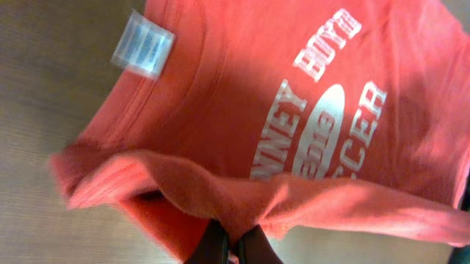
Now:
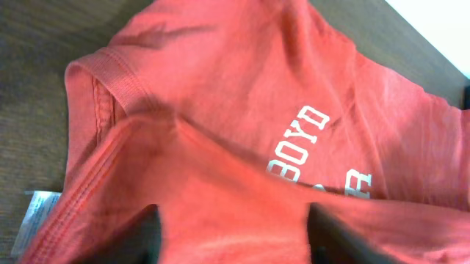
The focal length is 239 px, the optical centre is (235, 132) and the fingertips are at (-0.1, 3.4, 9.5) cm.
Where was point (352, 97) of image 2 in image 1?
[387, 13]
